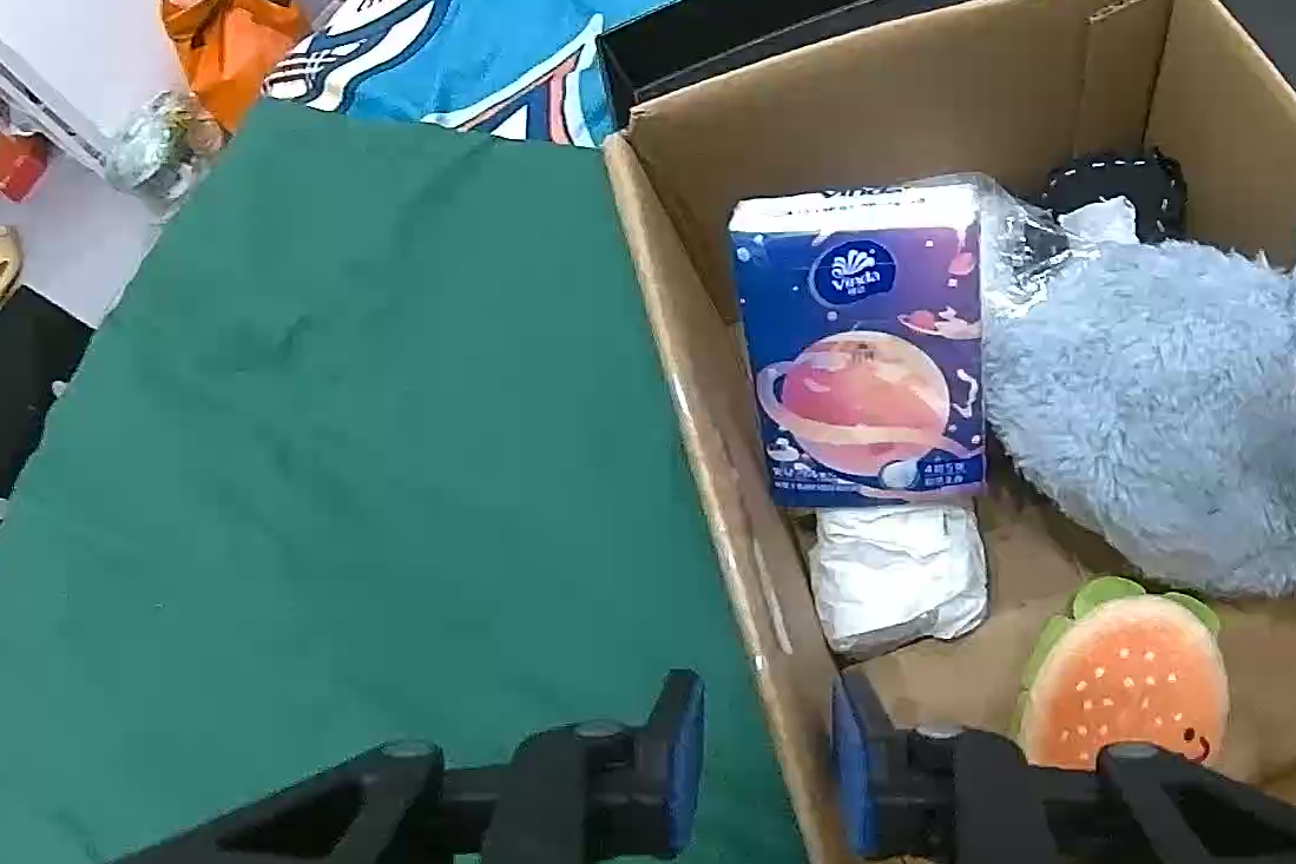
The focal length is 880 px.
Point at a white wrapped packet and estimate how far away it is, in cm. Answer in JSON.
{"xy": [901, 572], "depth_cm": 20.5}
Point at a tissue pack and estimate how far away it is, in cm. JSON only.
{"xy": [860, 353], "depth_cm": 17.7}
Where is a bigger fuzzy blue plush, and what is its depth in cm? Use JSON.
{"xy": [1162, 426], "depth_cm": 16.0}
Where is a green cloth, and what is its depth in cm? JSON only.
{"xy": [335, 426], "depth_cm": 30.5}
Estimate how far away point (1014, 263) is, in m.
0.197
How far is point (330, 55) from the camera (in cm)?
37.7
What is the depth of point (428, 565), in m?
0.276
